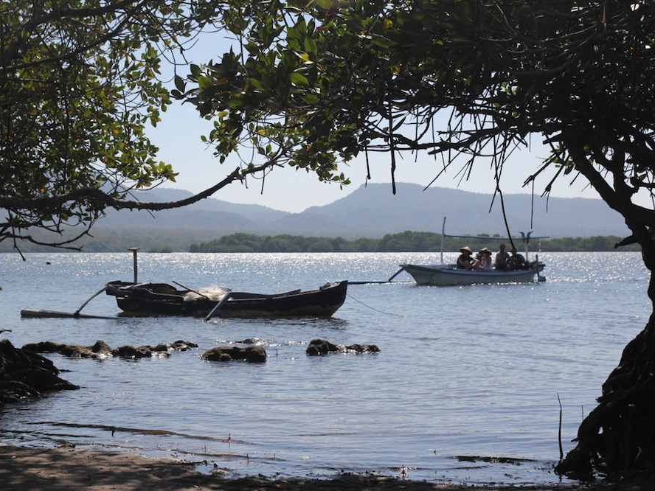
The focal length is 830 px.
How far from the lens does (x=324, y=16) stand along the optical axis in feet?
22.5

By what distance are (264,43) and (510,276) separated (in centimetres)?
5616

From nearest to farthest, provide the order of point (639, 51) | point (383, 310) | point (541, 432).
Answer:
point (639, 51), point (541, 432), point (383, 310)

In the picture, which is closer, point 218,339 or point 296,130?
point 296,130

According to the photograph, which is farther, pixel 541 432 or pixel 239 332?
pixel 239 332

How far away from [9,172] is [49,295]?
5560 cm

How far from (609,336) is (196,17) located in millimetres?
25256

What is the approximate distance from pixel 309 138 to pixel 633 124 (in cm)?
326

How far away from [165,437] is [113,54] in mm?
5508

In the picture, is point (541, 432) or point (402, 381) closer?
point (541, 432)

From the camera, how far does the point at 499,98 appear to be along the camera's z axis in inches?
273

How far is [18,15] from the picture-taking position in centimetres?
1014

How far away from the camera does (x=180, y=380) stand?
18387 millimetres

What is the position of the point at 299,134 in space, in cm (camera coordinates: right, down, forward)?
(-34, -134, 998)

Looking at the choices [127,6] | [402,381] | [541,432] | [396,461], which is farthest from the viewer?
[402,381]

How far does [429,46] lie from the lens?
6506 millimetres

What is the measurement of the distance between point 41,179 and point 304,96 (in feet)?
20.3

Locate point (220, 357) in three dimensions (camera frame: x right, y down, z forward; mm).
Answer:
(-2764, 2878, 21271)

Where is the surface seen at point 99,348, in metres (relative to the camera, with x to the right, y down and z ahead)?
(-6.06, 2.74, 21.95)

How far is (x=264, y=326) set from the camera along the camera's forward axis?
33.4m

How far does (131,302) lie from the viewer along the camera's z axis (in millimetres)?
36490

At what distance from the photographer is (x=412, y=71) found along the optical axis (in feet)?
23.3

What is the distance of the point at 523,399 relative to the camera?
53.9ft
